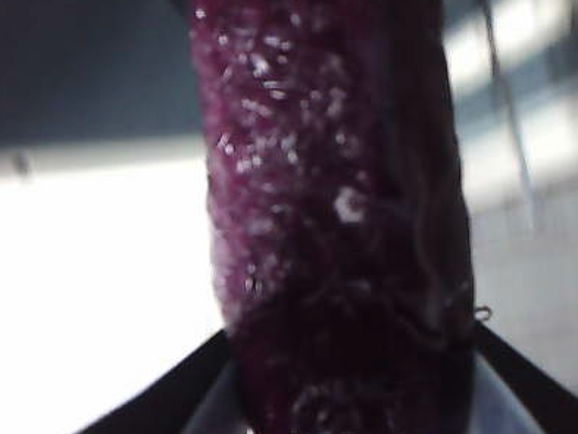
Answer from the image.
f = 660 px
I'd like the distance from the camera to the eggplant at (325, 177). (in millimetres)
93 millimeters.

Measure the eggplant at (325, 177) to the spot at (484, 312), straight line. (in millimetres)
208 millimeters.

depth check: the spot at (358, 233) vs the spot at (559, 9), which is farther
The spot at (559, 9).

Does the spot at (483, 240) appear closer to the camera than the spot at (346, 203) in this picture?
No.

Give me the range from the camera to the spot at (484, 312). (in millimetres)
280 millimeters.

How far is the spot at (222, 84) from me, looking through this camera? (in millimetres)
95 millimeters.

